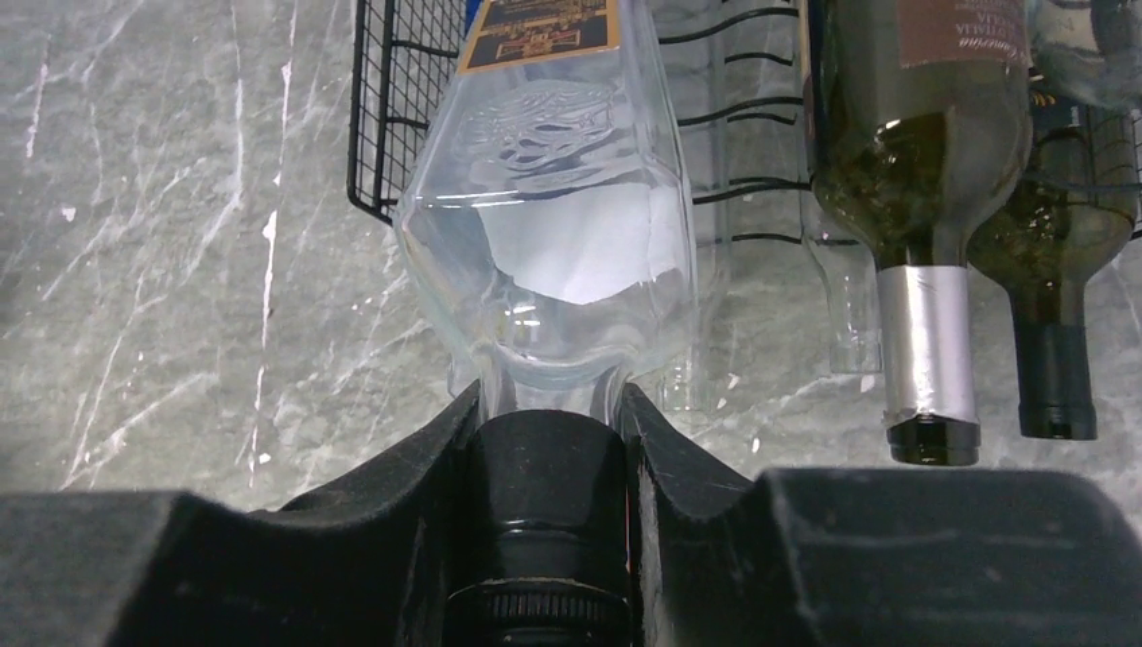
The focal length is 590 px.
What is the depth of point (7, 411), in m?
0.440
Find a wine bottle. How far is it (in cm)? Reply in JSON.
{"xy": [1060, 228], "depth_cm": 27.7}
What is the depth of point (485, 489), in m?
0.109
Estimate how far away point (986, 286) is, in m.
0.342
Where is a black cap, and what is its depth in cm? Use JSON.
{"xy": [929, 438], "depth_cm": 19.7}
